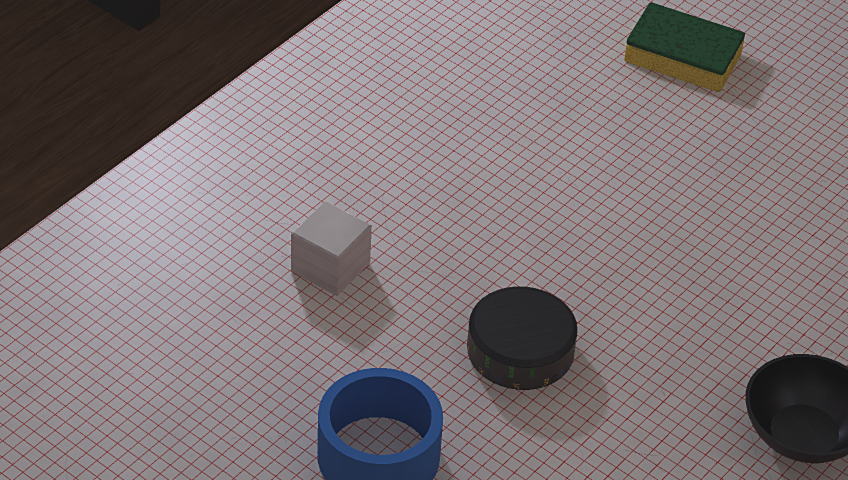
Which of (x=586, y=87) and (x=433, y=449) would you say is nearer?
(x=433, y=449)

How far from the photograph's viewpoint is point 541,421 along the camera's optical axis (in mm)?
1840

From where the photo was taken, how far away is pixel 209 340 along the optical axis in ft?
6.174

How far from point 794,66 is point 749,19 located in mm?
72

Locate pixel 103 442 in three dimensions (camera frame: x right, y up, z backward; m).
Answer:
(-0.242, -0.153, -1.806)

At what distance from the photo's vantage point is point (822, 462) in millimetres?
1799

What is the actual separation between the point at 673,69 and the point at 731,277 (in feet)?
0.799

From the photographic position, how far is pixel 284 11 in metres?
3.257

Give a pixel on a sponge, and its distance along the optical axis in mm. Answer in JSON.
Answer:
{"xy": [684, 47], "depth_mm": 2112}

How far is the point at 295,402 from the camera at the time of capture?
1842 mm

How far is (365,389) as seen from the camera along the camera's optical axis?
1.809 metres

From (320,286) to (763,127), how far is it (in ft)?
1.422

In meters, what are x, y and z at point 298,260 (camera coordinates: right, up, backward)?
(-0.101, -0.016, -1.921)

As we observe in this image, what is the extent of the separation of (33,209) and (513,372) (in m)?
1.267

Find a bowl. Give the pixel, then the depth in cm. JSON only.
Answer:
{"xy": [801, 407], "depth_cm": 185.6}

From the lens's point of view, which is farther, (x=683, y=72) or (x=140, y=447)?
(x=683, y=72)

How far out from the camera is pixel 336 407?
1797 millimetres

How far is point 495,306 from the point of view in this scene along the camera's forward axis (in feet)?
6.147

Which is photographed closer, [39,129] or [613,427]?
[613,427]
